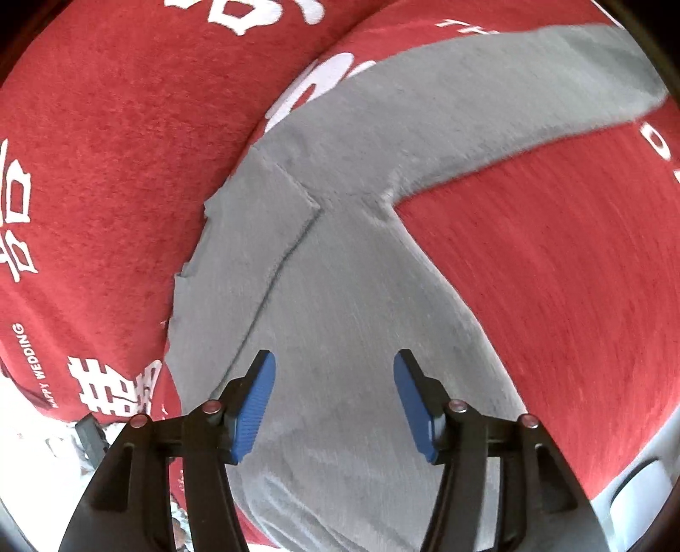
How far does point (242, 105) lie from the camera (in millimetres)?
269

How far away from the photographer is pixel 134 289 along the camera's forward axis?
0.375m

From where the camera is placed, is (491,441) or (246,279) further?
(246,279)

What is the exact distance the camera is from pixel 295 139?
222 mm

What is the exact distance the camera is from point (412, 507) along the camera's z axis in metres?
0.135

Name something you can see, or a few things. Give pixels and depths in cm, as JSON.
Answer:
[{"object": "sleeve", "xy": [488, 93], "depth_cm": 11.3}]

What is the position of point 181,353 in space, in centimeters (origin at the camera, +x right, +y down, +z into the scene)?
(-25.9, 11.0, 38.1)

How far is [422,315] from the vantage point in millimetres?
148

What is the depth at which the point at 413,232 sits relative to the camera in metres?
0.157

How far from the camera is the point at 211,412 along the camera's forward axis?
0.236 ft

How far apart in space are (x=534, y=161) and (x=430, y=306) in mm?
112

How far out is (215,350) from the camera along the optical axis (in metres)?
0.302

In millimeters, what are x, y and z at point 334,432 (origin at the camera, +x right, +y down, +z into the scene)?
(0, 113, 186)

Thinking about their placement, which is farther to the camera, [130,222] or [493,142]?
[130,222]

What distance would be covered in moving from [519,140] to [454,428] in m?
0.157

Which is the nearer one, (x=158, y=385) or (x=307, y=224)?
(x=307, y=224)

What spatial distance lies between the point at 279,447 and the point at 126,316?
1.373 ft

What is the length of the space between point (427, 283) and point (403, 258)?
0.072 ft
